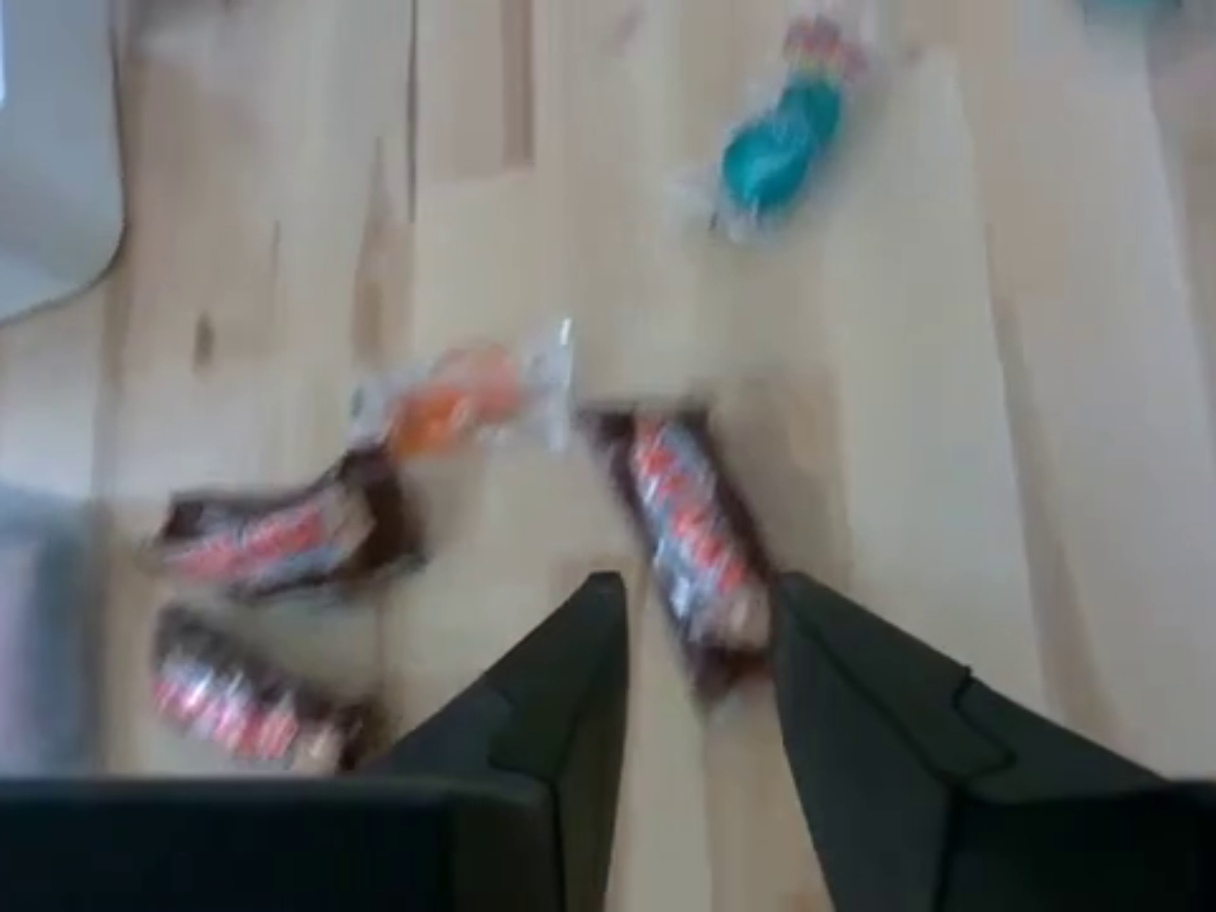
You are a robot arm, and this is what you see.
[request] How wide is the small teal translucent sweet near (779,143) where the fingers would close on it? Report lengths in centimeters.
[reply] 2.3
[request] Longest visible extent of the small teal translucent sweet near (779,143)? Report lengths in centimeters.
[reply] 4.4
[request] please estimate depth for the small teal translucent sweet near (779,143)
Report lengths in centimeters.
[reply] 23.3
